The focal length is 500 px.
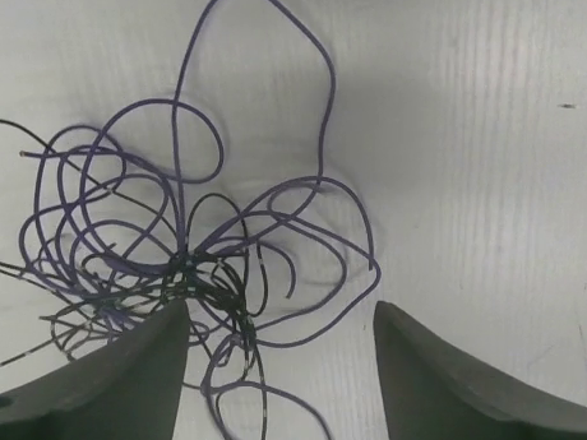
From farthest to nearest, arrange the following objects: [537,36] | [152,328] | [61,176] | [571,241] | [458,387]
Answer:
[61,176] → [571,241] → [537,36] → [152,328] → [458,387]

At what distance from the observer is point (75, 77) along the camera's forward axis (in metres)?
0.224

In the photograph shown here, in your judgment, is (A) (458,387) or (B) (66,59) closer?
(A) (458,387)

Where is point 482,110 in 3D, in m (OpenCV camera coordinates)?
(0.073, -0.042, 0.195)

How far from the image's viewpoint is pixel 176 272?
23.4 cm

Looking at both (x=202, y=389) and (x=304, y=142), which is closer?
(x=304, y=142)

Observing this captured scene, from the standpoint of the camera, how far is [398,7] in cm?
19.0

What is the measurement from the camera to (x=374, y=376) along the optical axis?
25.3 centimetres

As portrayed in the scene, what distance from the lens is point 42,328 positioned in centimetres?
27.3

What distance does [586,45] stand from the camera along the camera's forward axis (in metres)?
0.184

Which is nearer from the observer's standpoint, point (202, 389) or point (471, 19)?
point (471, 19)

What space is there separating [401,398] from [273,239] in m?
0.122

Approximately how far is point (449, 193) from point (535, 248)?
43 millimetres

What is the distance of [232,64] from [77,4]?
0.240 feet

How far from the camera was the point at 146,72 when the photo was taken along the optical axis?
0.215m

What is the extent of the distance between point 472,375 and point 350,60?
0.142 m

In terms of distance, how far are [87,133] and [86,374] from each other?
0.169 metres

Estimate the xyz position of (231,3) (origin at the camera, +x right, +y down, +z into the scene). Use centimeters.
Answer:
(-2.4, -8.5, 20.0)

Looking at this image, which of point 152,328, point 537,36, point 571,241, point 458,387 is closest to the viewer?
point 458,387

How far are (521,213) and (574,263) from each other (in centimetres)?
3.2

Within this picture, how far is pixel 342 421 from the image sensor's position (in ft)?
0.876

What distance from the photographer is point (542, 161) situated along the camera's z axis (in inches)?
7.77

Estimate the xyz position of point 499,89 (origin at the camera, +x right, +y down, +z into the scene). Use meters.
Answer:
(0.078, -0.049, 0.192)
